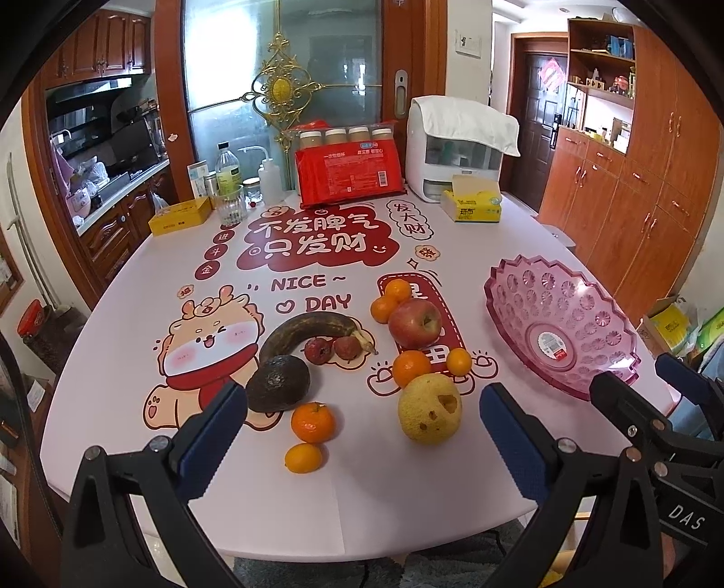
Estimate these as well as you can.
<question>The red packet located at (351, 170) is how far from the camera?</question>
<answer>0.645 m.</answer>
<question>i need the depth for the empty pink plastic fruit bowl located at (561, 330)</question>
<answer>0.369 m.</answer>
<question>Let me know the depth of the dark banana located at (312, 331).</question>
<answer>0.356 m.</answer>
